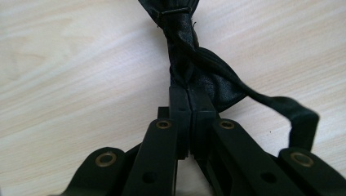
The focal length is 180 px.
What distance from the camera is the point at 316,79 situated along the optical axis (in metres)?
0.125

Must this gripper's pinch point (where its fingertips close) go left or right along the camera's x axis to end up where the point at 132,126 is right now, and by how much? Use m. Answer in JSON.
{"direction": "left", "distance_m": 0.040}

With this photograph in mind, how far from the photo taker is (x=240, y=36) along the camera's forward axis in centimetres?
13.0

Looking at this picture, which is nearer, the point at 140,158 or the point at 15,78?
the point at 140,158

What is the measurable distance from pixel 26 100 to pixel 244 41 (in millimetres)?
171

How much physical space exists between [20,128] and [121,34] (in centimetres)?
10.5

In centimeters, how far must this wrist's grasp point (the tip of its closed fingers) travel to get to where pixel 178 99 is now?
2.1

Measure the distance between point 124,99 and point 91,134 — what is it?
0.116 ft

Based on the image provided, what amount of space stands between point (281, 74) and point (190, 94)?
7.7cm

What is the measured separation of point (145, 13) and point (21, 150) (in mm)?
140

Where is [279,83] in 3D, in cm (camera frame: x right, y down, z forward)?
(7.7, -1.0, 12.6)

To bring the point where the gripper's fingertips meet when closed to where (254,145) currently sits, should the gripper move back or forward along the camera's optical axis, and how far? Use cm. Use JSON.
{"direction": "back", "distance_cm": 4.9}

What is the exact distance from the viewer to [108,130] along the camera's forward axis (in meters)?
0.129

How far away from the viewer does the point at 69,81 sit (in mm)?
135

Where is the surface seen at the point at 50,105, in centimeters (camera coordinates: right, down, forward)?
(-9.3, 0.6, 13.4)

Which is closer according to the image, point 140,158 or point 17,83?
point 140,158

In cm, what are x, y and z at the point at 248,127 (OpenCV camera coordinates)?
(5.4, 2.1, 12.4)

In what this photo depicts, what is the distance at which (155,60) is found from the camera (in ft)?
0.435

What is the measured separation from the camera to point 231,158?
0.194 ft

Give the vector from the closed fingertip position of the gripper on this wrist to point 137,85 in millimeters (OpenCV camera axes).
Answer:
(-36, -16, 19)

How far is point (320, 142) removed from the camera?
12.1 cm

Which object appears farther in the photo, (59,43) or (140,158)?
(59,43)

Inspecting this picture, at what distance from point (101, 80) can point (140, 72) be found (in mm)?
30

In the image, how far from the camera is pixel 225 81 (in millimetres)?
101

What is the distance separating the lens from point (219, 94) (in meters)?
0.101
